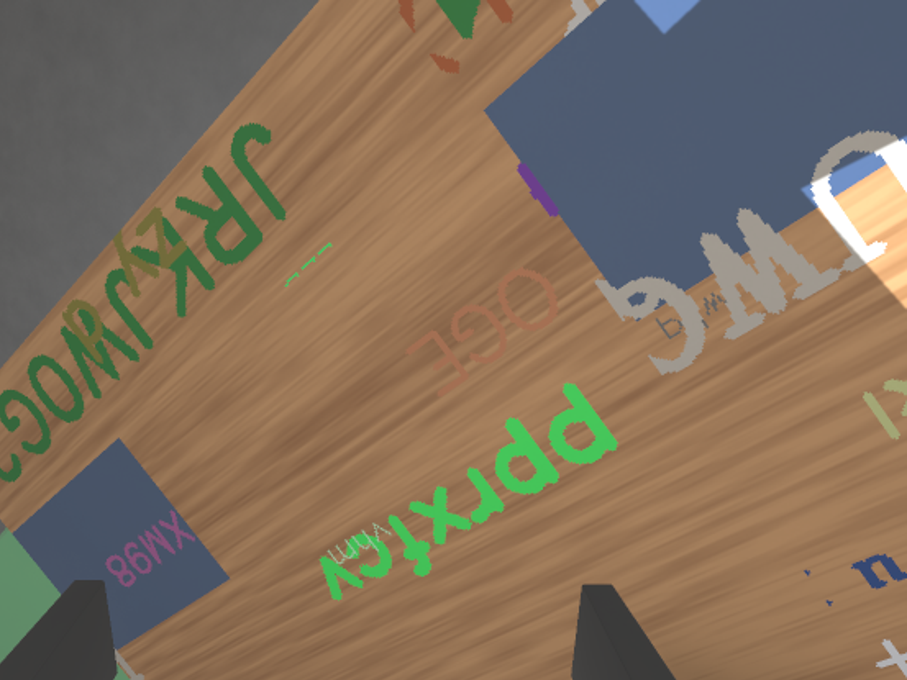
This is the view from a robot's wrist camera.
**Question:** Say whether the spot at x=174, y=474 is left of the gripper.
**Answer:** yep

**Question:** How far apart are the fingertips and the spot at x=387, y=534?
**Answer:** 0.060 meters

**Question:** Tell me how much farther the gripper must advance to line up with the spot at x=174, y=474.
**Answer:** 0.080 meters

